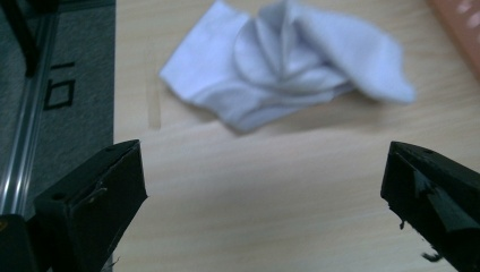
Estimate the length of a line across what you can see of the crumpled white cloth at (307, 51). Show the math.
Actual size ~ 17.3 cm
Opposite edges: (161, 78), (391, 37)
Apparent size = sqrt((391 - 161)**2 + (78 - 37)**2) = 234 px
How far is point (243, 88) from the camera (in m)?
0.177
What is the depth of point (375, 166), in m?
0.171
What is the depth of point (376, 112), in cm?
18.5
